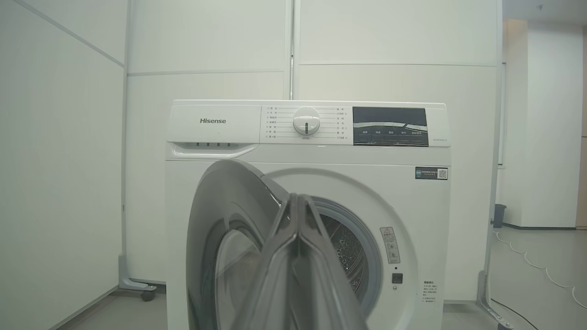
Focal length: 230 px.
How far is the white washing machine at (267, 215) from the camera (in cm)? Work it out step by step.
True span ≈ 56.3 cm
Edges: (166, 215), (448, 215)
Span in the image = 448 − 166 = 282 px
Depth = focal length × true span / span in the image = 230 × 56.3 / 282 = 45.9 cm
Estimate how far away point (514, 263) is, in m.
1.567
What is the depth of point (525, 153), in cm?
231.6
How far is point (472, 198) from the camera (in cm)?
96.6
